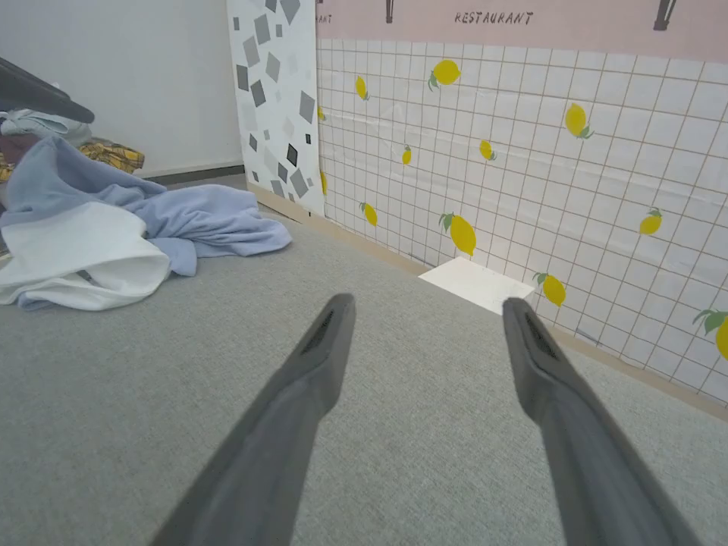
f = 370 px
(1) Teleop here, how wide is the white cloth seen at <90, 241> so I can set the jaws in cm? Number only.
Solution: 8.7
